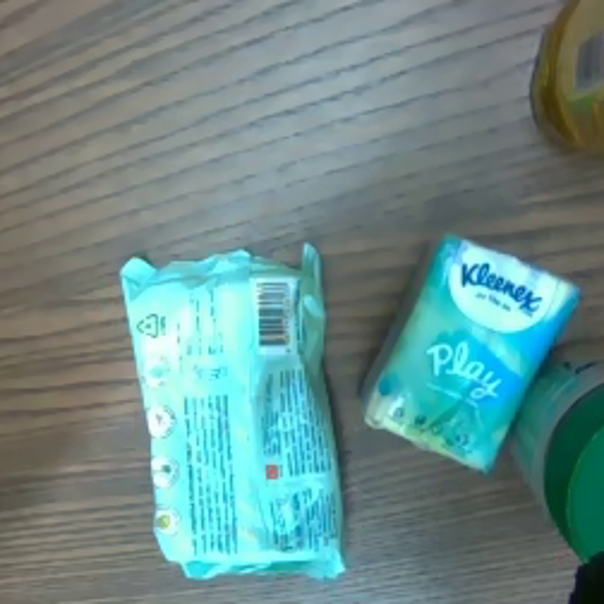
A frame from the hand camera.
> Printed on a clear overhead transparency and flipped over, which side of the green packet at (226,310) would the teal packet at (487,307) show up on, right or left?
left
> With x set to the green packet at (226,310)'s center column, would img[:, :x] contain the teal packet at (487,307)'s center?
no
